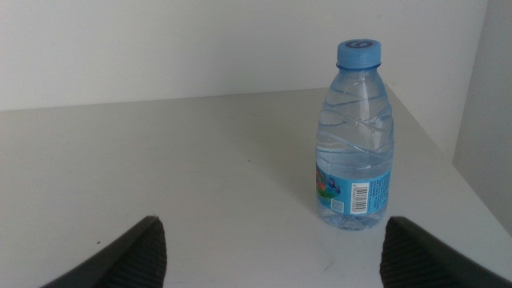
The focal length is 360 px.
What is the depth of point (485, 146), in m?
0.589
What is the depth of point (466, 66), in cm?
61.0
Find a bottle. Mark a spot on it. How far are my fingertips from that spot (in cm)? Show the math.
Where the fingertips would meet: pixel (275, 240), depth ≈ 11.9 cm
Bottle: pixel (354, 135), depth ≈ 29.4 cm
Ahead = object depth - fingertip depth = 29.4 - 11.9 = 17.5 cm
Right of the fingertips ≈ 7.4 cm
Down from the fingertips ≈ -3.8 cm
Total distance = √(ahead² + right² + down²) = √(17.5² + 7.4² + (-3.8)²) = 19.4 cm
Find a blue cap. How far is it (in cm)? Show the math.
Position in the image: (358, 50)
Edge pixels: (338, 54), (380, 54)
Size in the image = 380 - 338 = 42 px
Actual size ≈ 3.0 cm
Depth = focal length · actual size / size in the image = 360 · 3.0 / 42 = 25.7 cm
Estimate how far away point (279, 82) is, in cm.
62.8
